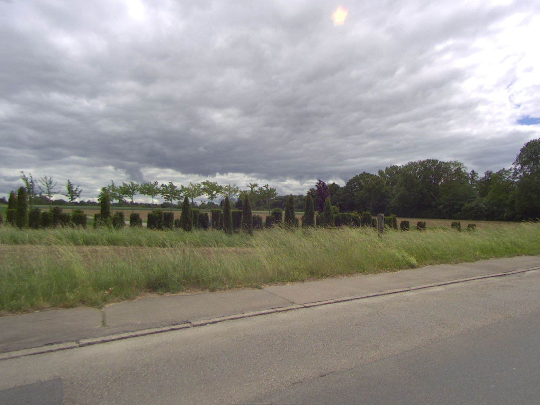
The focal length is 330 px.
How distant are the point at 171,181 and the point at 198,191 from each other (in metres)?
2.23

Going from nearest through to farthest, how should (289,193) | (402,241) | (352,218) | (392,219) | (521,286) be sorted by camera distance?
(521,286) < (402,241) < (289,193) < (352,218) < (392,219)

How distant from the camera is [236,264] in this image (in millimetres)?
7669

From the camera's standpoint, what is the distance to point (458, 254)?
11.1 metres

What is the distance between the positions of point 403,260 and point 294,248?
342 cm

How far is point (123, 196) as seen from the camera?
27.7 metres

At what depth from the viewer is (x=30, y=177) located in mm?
27160

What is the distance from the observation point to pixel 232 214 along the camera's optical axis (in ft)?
69.3

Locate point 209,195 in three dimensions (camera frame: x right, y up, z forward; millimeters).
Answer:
(-5102, 598, 27948)

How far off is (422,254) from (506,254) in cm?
408

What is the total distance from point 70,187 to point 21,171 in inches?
159

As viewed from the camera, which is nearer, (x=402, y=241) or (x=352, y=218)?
(x=402, y=241)

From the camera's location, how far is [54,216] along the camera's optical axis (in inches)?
974

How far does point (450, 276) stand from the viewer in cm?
794

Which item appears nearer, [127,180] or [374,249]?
[374,249]

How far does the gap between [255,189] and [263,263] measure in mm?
20384

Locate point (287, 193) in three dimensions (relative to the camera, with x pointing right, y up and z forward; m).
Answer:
(1.02, 0.52, 19.97)

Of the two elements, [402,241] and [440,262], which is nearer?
[440,262]

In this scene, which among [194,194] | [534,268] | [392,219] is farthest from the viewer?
[194,194]

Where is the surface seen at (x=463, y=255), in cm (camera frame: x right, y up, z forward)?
(634, -168, 1090)

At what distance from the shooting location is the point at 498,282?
24.6ft

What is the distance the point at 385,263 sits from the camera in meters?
9.20

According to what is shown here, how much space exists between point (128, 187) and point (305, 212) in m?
15.6
